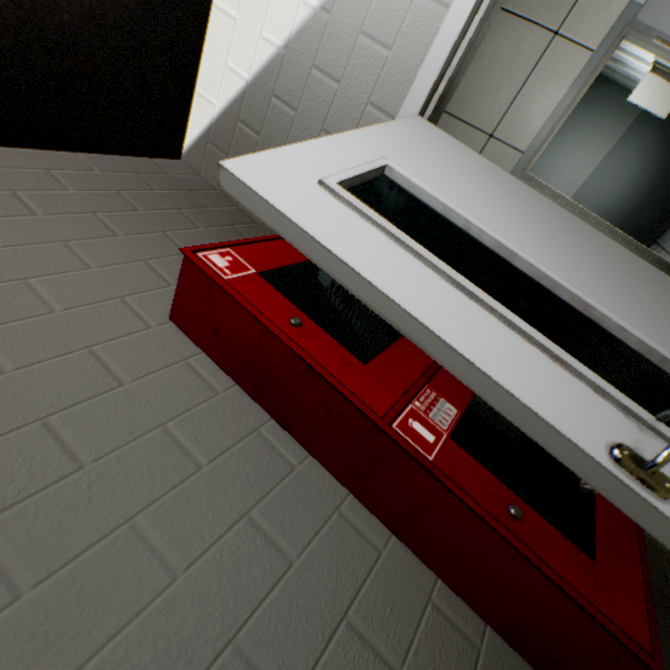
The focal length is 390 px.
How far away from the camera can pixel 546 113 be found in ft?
13.0

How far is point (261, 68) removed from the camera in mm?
1936

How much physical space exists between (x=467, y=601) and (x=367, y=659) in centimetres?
35

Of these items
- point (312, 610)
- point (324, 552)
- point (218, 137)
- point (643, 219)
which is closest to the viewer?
point (312, 610)

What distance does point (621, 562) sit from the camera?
39.3 inches

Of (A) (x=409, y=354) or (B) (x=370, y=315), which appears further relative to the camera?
(B) (x=370, y=315)

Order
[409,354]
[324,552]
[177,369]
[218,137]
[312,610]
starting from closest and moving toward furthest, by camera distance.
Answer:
[312,610] → [324,552] → [177,369] → [409,354] → [218,137]

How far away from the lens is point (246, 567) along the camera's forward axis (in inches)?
35.1

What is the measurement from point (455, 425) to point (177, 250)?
134 cm

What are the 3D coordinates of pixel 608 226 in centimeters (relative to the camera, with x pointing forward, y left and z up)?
(394, -286, 113)

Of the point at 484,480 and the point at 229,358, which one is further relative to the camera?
the point at 229,358

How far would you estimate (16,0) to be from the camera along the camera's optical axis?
4.84 ft

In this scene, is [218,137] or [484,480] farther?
[218,137]

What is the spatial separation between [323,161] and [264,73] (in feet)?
3.91

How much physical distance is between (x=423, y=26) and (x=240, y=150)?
3.59 feet

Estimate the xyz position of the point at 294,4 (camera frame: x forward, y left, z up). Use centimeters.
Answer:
(175, 18, 146)

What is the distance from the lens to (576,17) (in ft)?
11.9

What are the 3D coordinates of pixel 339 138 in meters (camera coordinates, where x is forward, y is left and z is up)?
(1.22, -0.02, 0.61)

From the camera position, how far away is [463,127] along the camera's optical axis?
4417 millimetres

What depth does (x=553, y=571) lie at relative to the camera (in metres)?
0.88

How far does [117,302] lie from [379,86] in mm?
1357

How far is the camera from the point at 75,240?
148 centimetres

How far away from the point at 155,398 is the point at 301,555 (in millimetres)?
589
